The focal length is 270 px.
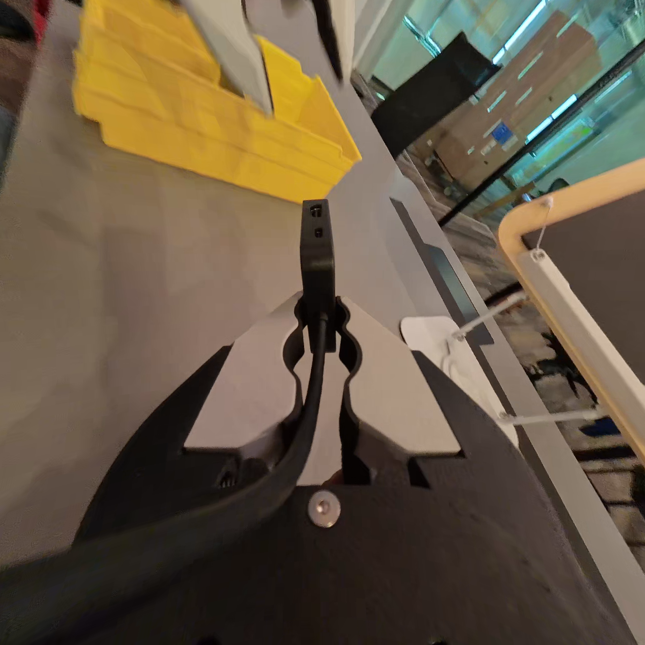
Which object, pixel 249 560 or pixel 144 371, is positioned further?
pixel 144 371

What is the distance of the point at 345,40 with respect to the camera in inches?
5.31

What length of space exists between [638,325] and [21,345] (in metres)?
0.505

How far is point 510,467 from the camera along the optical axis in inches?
2.37

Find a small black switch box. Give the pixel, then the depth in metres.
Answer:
(317, 258), 0.102 metres

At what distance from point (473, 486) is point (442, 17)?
650.1 centimetres

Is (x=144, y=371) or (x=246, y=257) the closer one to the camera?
(x=144, y=371)

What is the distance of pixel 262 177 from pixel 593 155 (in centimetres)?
644.8

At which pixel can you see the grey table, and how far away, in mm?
(122, 279), 225 mm

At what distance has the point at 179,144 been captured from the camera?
294mm

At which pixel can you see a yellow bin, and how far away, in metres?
(209, 115), 0.273 metres

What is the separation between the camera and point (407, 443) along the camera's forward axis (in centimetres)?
6.5

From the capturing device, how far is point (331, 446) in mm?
252

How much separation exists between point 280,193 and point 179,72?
172mm

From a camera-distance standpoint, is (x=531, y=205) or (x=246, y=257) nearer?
(x=246, y=257)

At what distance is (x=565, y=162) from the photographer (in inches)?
179.96

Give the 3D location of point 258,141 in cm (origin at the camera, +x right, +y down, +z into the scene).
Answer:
(-7.4, -20.8, 31.2)

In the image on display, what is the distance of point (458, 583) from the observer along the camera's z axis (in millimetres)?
41

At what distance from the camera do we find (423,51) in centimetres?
434.6

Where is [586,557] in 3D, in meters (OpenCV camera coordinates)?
(0.367, 0.327, 0.376)
